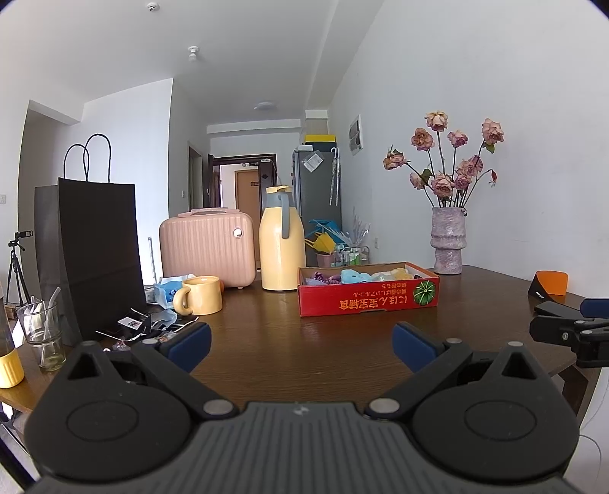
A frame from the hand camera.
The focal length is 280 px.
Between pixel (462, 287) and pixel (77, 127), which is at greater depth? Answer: pixel (77, 127)
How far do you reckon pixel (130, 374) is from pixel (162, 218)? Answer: 3.1 m
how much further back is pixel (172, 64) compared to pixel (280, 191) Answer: 1.5 m
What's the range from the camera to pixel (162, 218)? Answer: 2.8 m
